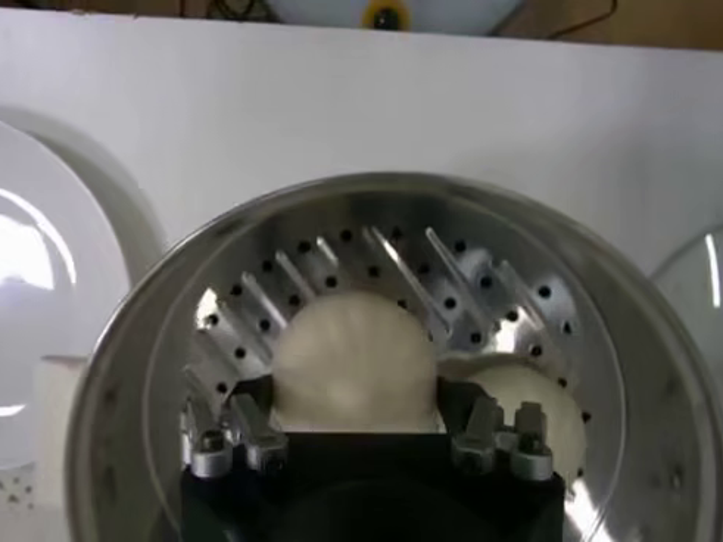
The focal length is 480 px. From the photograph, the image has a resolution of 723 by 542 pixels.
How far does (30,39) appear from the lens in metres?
0.387

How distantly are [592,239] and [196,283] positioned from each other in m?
0.199

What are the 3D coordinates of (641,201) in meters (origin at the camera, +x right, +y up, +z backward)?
(0.232, 0.058, -0.414)

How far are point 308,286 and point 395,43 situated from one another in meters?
0.236

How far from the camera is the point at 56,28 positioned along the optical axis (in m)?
0.386

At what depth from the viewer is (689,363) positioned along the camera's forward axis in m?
0.206

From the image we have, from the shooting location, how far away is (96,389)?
211 millimetres

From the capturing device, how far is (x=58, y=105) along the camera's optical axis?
1.296 feet

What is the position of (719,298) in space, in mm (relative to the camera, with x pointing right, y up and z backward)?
(302, -23, -425)

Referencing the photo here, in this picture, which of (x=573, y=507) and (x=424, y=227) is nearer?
(x=424, y=227)

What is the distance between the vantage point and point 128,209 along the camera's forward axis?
409 millimetres

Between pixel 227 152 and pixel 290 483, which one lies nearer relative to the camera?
pixel 290 483

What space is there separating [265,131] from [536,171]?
0.228 metres

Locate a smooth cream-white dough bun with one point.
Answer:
[354,361]

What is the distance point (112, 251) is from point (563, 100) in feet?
1.279

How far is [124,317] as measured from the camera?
19.9 centimetres

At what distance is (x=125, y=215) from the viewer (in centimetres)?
41.0

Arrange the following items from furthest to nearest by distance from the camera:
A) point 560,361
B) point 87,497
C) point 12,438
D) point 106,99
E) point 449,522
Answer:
point 12,438, point 106,99, point 560,361, point 87,497, point 449,522
